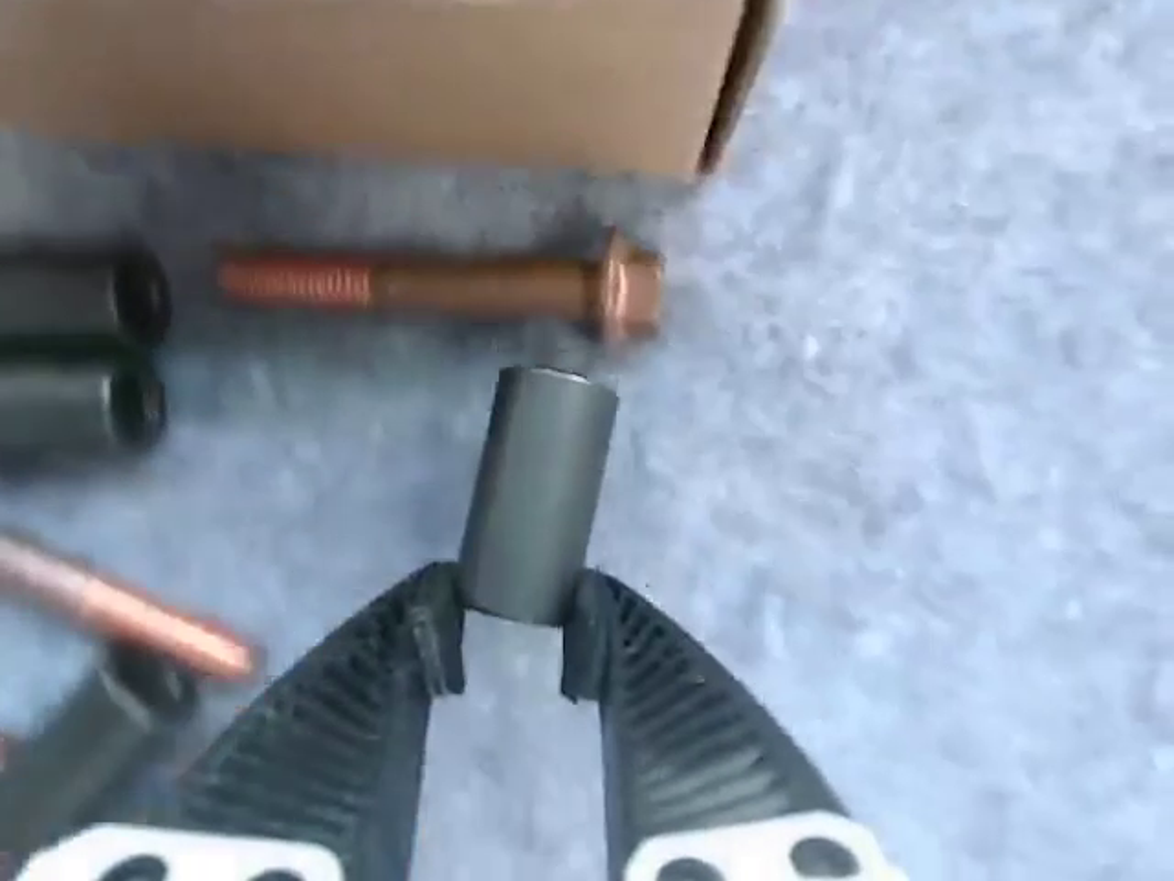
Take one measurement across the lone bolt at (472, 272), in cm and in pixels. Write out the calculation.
Actual size ≈ 7.1 cm
Edge pixels: (261, 250), (661, 292)
Apparent size = √((661 - 261)² + (292 - 250)²) = 402 px
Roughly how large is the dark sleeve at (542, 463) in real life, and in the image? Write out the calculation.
Actual size ≈ 3.5 cm
Edge pixels: (508, 619), (562, 374)
Apparent size = √((562 - 508)² + (619 - 374)²) = 251 px
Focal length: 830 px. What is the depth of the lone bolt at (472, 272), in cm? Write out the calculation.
Depth = focal length · actual size / apparent size = 830 · 7.1 / 402 = 14.7 cm
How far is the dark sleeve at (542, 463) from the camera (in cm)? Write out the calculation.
Depth = focal length · actual size / apparent size = 830 · 3.5 / 251 = 11.6 cm
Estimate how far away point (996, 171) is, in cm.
13.8
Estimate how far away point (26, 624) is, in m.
0.155
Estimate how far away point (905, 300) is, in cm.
14.0
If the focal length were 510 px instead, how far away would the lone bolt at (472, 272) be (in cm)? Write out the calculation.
Depth = focal length · actual size / apparent size = 510 · 7.1 / 402 = 9.0 cm
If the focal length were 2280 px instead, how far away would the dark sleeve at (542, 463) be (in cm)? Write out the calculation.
Depth = focal length · actual size / apparent size = 2280 · 3.5 / 251 = 31.8 cm
